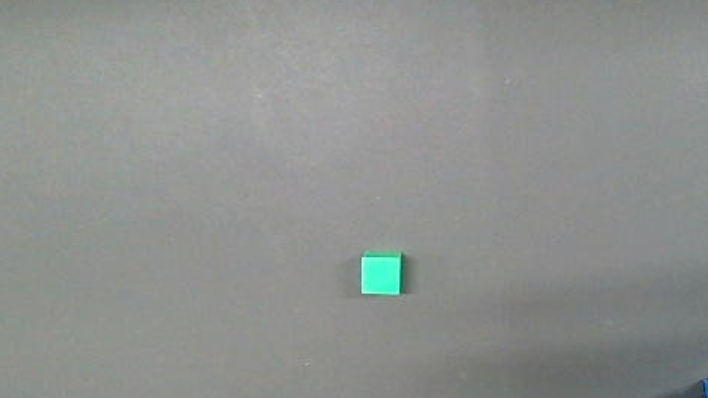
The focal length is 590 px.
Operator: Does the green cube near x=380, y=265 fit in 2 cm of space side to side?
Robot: No
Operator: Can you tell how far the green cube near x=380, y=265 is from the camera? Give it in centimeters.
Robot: The camera is 56.4 cm from the green cube near x=380, y=265.
